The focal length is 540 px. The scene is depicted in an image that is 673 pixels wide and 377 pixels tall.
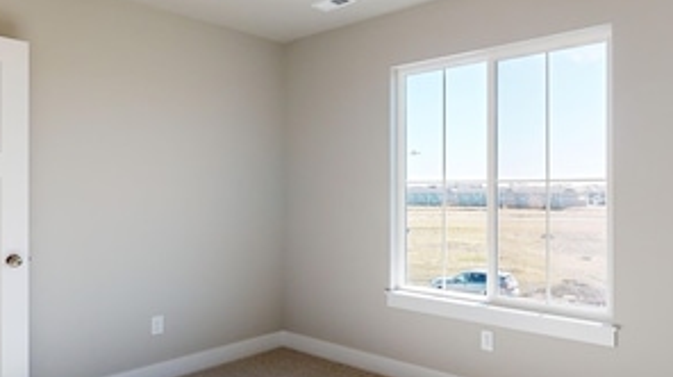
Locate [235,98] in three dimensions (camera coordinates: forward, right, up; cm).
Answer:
(451, -75, 67)

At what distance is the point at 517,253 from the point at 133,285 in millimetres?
2606

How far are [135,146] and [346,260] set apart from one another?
168 centimetres

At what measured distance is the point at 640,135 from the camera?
2.67 meters

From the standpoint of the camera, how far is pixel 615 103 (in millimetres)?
2770

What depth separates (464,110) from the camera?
11.9ft

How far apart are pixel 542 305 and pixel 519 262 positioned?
30 cm

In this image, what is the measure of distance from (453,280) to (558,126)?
1.24 meters

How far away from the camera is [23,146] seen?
10.9 feet

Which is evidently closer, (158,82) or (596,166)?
(596,166)

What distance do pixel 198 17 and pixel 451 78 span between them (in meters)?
1.90

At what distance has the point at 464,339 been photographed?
3407 millimetres

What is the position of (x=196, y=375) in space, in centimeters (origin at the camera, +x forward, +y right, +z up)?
(402, -99, -140)

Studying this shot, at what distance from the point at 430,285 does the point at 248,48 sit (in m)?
2.40

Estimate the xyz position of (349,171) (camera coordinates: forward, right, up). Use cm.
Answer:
(425, 13, 11)

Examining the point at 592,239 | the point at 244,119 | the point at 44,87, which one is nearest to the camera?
the point at 592,239

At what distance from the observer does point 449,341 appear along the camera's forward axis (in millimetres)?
3497

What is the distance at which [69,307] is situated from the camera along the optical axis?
360 cm

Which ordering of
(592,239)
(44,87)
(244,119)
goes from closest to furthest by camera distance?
(592,239)
(44,87)
(244,119)

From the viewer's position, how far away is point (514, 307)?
3222 mm

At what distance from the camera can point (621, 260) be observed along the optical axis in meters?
2.69

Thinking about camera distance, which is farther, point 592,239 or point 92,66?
point 92,66

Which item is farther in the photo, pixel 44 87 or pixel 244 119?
pixel 244 119
